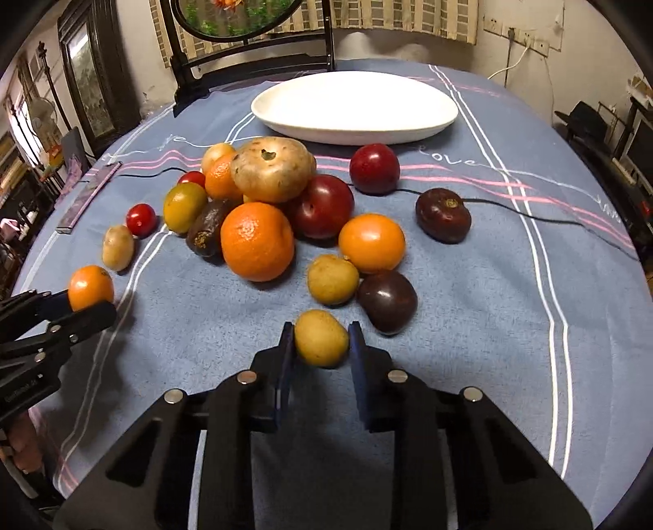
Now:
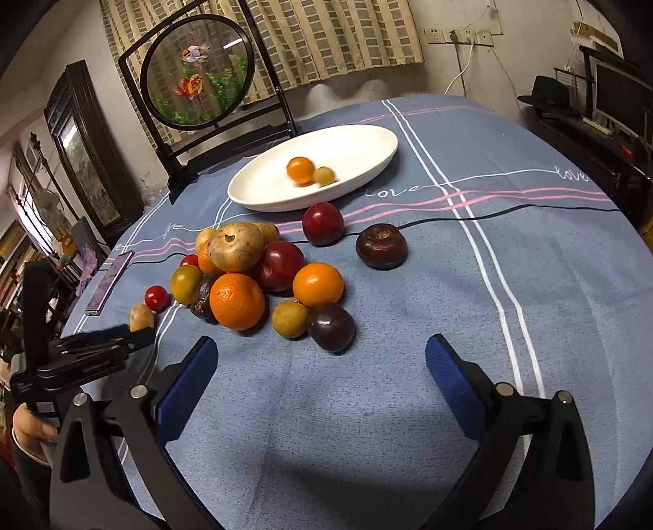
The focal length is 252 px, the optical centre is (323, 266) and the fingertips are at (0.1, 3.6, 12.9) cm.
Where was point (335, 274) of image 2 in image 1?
[400, 235]
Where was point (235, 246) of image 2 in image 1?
[277, 166]
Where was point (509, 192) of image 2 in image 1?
[562, 203]
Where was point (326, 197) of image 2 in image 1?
[375, 139]
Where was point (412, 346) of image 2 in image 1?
[470, 342]
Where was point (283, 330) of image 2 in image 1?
[325, 294]
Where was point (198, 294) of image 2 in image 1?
[203, 222]
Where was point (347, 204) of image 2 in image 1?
[399, 155]
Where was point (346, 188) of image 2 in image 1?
[400, 137]
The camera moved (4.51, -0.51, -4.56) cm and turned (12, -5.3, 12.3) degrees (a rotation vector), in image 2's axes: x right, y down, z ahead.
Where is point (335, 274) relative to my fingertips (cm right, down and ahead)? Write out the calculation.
Match in image 1: (400, 235)
Lens distortion: small
With the camera's turn undone = (400, 235) rotated by (-12, 5.3, -12.3) degrees = (422, 269)
Parallax in x = 422 - 335 = 87 px
Pixels from centre = 422 - 323 = 99 px
Depth = (focal length × move right - pixels from centre × move ahead) / parallax = (252 × 4.51 - 99 × (-4.56)) / 87 = (1136.52 - (-451.44)) / 87 = 1587.96 / 87 = 18.3 cm
Right of the camera = (x - centre x) × depth / focal length = (335 - 323) × 18.3 / 252 = 0.9 cm
Down from the camera = (y - centre y) × depth / focal length = (274 - 266) × 18.3 / 252 = 0.6 cm
From the fingertips = (right, down, depth) - fingertips = (0.9, 0.6, 18.3) - (0.1, 3.6, 12.9) = (0.8, -3.0, 5.4) cm
Between the fingers? no
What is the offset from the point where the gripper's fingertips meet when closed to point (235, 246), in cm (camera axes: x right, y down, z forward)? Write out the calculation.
Match in image 1: (277, 166)
Lens distortion: small
With the camera's turn undone = (277, 166) rotated by (-12, 5.3, -12.3) degrees = (289, 232)
Parallax in x = 289 - 235 = 54 px
Pixels from centre = 289 - 323 = -34 px
Depth = (focal length × move right - pixels from centre × move ahead) / parallax = (252 × 4.51 - (-34) × (-4.56)) / 54 = (1136.52 - 155.04) / 54 = 981.48 / 54 = 18.2 cm
Right of the camera ≈ -6.6 cm
Down from the camera ≈ -1.5 cm
From the fingertips = (right, down, depth) - fingertips = (-6.6, -1.5, 18.2) - (0.1, 3.6, 12.9) = (-6.7, -5.1, 5.3) cm
Between the fingers? no
